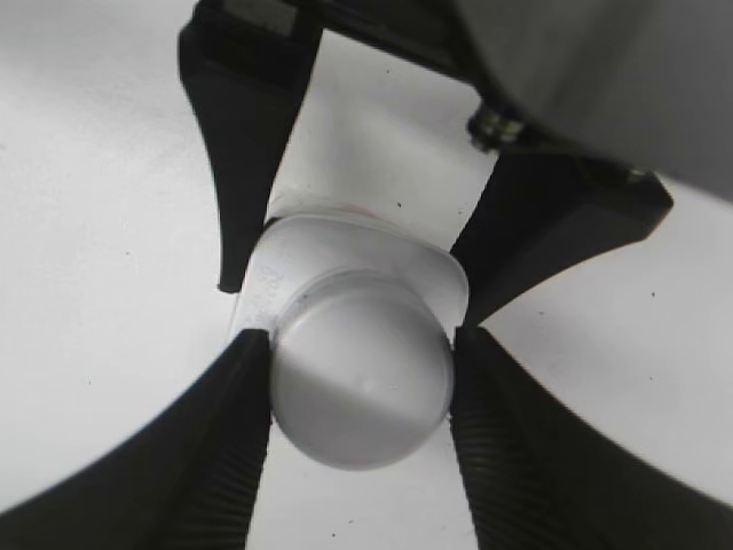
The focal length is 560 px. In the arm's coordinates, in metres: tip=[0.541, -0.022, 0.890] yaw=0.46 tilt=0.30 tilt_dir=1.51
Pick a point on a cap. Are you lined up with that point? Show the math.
Cap: at (361, 378)
Going straight down, the gripper lands at: (363, 371)
Gap right in the image ≈ -0.001 m
Gap up in the image ≈ 0.000 m
Image right, in the arm's axes = (cos(yaw), sin(yaw)) = (cos(0.46), sin(0.46)) = (0.896, 0.444)
Image up, in the arm's axes = (-sin(yaw), cos(yaw)) = (-0.444, 0.896)
Move = gap right · image right + gap up · image up = -0.001 · (0.896, 0.444) + 0.000 · (-0.444, 0.896) = (-0.001, 0.000) m
New position = tip + move = (0.541, -0.022) + (-0.001, 0.000) = (0.540, -0.022) m
Distance to move = √((-0.001)² + 0.000²) = 0.001 m
Lined up (within 0.02 m)? 0.001 < 0.02, so yes
